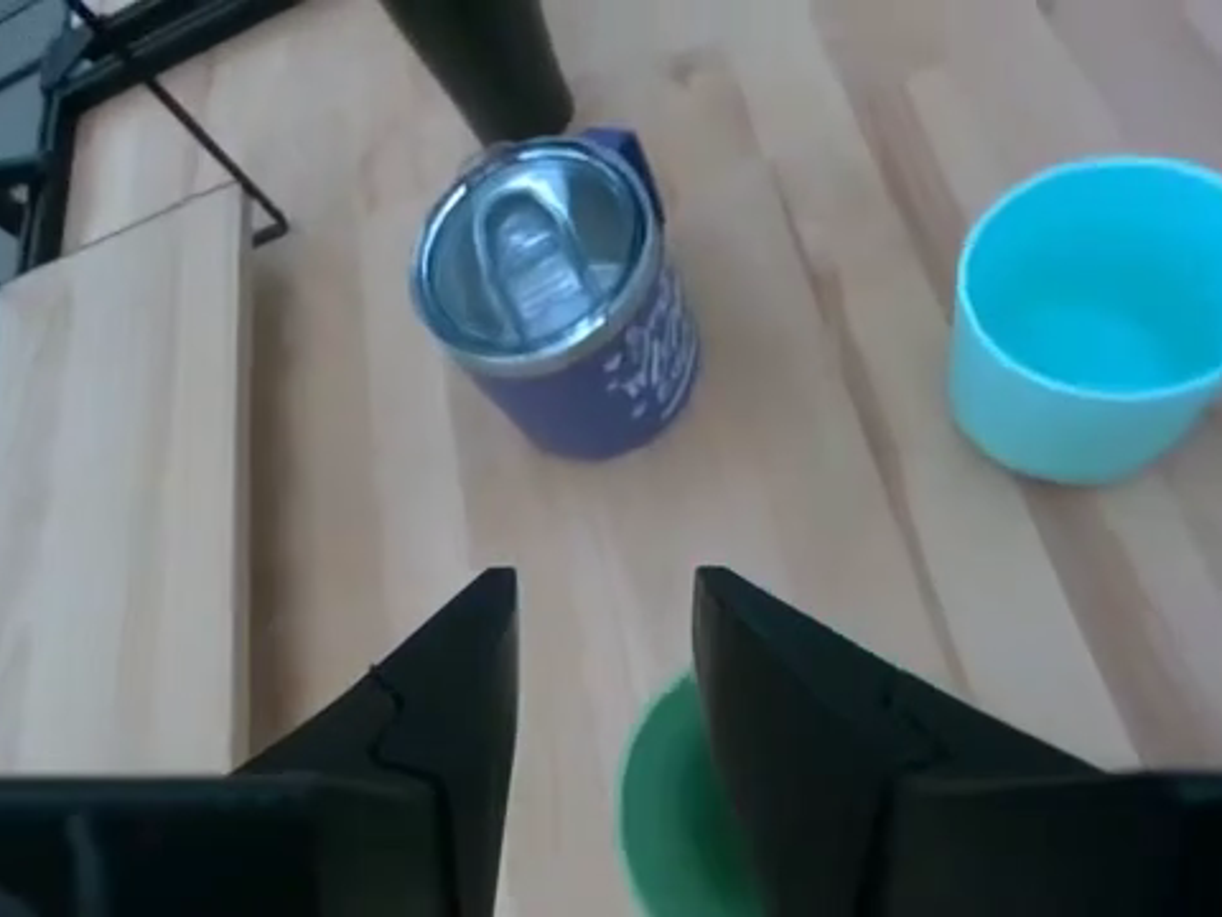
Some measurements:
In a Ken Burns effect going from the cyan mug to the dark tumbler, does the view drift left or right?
Left
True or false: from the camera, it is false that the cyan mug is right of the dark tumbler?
False
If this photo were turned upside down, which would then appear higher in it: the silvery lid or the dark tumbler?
The silvery lid
